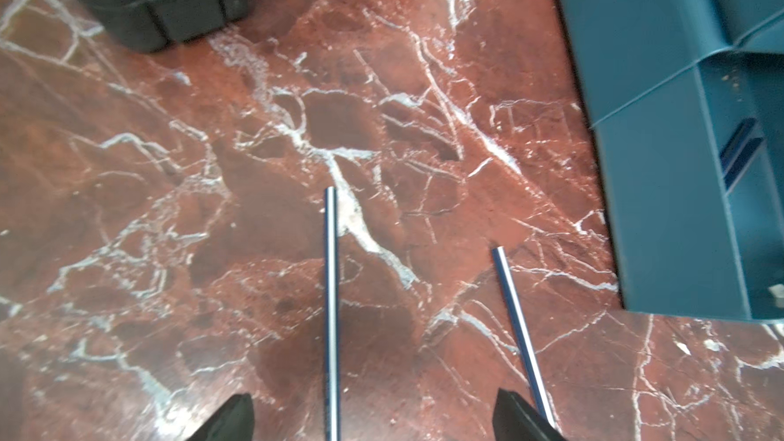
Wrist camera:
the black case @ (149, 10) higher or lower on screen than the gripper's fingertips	higher
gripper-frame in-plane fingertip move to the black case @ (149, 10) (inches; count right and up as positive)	(-4, 4)
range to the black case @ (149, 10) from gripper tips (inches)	7
